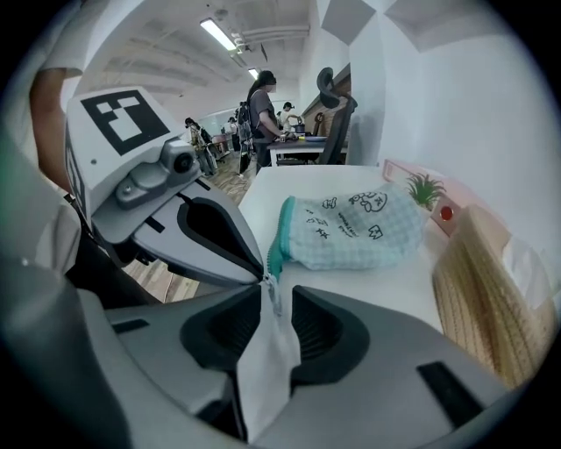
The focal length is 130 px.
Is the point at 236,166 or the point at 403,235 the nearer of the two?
the point at 403,235

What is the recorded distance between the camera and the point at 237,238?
0.115 metres

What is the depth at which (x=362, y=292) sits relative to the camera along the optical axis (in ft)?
0.365

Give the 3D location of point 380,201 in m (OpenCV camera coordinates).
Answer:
(0.112, -0.023, 0.126)

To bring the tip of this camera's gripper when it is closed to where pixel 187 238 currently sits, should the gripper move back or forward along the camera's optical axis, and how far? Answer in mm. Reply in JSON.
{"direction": "back", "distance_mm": 23}

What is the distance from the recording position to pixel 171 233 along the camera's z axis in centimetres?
7.7

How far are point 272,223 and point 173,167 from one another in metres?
0.152

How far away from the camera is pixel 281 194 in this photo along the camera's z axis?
0.286 m

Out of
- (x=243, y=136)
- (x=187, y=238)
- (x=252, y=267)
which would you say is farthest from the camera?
(x=243, y=136)

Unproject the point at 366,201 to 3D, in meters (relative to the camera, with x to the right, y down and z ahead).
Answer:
(0.102, -0.024, 0.139)

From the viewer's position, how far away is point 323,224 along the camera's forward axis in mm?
168

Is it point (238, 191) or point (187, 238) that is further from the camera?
point (238, 191)

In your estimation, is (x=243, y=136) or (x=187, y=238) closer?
(x=187, y=238)

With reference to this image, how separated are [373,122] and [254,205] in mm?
688

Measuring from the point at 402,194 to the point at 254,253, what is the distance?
0.166 m

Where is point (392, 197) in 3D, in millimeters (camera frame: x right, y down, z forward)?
(121, -26, 117)

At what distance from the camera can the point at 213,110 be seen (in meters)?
3.781

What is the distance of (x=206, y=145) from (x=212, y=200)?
4.041 m

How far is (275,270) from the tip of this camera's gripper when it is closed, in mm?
23

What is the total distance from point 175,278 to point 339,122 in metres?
1.547

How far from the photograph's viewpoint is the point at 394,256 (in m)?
0.114

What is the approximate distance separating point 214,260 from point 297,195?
225 mm

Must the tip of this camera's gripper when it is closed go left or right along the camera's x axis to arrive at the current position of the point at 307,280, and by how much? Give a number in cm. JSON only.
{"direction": "right", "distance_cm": 3.5}

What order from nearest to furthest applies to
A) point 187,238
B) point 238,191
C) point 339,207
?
point 187,238 → point 339,207 → point 238,191

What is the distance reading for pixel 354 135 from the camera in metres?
0.675

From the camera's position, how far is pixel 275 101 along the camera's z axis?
12.809 feet

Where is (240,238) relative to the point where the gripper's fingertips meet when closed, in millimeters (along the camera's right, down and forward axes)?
(-29, -37, 9)
